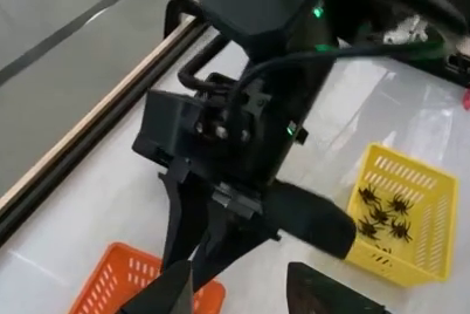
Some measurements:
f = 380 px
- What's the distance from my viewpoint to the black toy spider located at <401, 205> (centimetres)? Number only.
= 48.0
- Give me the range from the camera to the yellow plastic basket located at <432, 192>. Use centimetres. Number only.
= 46.7
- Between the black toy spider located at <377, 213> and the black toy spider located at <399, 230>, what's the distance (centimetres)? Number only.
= 3.2
